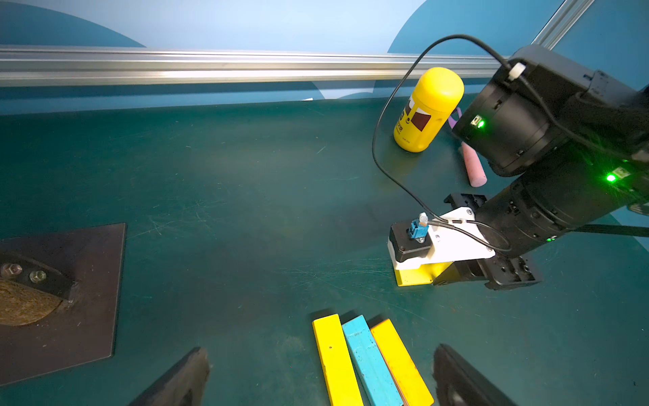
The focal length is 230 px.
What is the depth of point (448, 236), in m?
0.20
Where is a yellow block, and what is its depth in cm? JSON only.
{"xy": [343, 391], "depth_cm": 22.5}
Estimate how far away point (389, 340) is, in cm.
25.1
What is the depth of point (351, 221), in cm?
32.8
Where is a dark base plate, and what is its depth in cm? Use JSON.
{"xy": [71, 339], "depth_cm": 21.5}
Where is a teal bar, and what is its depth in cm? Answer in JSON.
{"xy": [368, 361], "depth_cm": 24.0}
